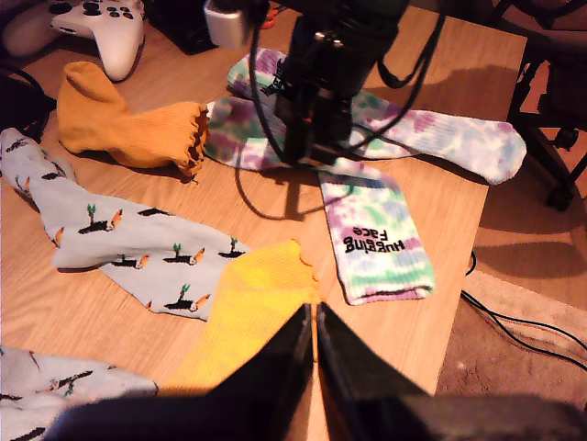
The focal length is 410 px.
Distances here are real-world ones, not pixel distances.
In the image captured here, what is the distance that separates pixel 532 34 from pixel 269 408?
1.36 meters

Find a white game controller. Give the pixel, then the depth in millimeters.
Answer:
(102, 28), 458 millimeters

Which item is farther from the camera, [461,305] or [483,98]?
[461,305]

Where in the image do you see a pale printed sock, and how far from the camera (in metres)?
[138, 243], 0.301 metres

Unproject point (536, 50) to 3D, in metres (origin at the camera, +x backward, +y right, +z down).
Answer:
(-1.181, 0.670, -0.494)

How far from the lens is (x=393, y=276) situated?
0.32 m

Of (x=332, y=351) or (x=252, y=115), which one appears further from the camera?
(x=252, y=115)

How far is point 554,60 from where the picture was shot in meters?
1.22

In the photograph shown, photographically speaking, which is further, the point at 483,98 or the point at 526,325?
the point at 526,325

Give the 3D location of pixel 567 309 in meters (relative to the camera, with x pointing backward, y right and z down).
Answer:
(-1.185, 0.760, 0.237)

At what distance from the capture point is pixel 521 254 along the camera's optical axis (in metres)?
1.30

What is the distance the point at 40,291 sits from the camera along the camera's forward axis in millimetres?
308

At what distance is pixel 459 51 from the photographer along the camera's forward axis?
1.848 feet

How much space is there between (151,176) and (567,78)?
1.67m

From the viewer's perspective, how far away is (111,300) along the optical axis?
307 millimetres

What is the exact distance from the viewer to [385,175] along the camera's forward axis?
39.8 cm

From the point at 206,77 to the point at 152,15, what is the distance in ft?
0.46

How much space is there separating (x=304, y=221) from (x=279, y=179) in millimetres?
56

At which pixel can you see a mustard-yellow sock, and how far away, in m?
(247, 312), 0.259 m

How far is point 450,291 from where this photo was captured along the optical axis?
33.2cm
